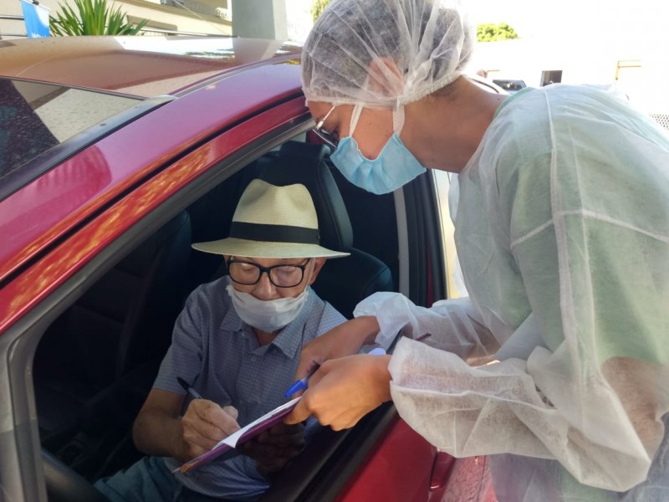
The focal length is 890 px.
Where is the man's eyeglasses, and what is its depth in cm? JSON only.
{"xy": [272, 272], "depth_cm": 153.3}
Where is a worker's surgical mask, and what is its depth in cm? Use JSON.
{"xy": [380, 166], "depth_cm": 135.5}
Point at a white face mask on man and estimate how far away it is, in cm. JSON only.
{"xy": [267, 309], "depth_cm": 152.5}
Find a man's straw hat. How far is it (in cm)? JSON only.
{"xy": [273, 224], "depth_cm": 155.1}
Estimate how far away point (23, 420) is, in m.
1.006
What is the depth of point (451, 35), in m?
1.287
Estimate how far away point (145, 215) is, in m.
1.069
